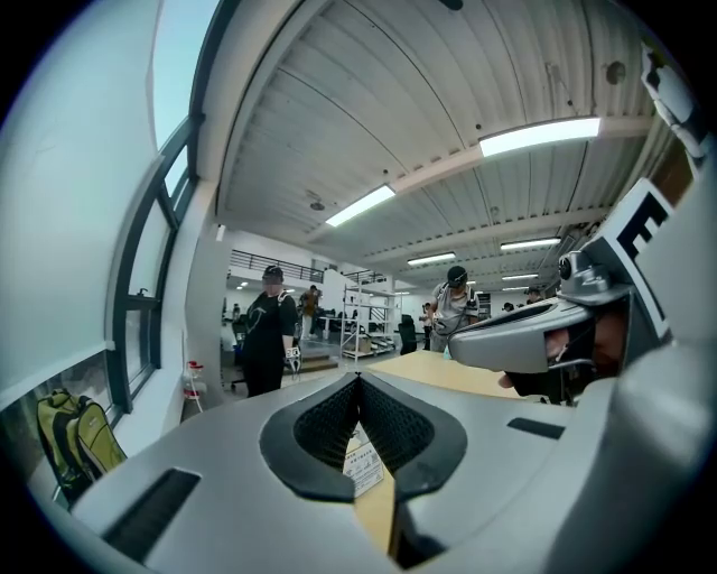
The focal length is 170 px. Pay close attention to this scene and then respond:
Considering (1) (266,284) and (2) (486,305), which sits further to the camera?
(2) (486,305)

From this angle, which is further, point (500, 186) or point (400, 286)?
point (400, 286)

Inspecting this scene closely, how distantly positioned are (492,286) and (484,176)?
15.440 ft

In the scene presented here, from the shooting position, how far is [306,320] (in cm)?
454.1

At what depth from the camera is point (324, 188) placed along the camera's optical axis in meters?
2.131

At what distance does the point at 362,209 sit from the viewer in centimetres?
203.3

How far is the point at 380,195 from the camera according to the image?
1.754 m

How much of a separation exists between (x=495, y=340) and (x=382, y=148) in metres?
2.058

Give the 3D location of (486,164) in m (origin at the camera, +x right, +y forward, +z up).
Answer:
(1.490, 1.381, 1.468)

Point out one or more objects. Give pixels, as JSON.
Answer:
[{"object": "stand", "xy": [364, 470]}]

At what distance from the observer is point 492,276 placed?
4.741 m

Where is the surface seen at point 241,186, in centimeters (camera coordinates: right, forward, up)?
(-168.5, 196.2, 154.5)

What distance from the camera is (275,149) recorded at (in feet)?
4.739

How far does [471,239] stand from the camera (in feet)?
9.367

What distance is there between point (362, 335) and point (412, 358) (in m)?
2.629

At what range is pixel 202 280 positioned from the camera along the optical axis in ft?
4.697

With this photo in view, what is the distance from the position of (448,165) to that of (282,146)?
178.2 centimetres
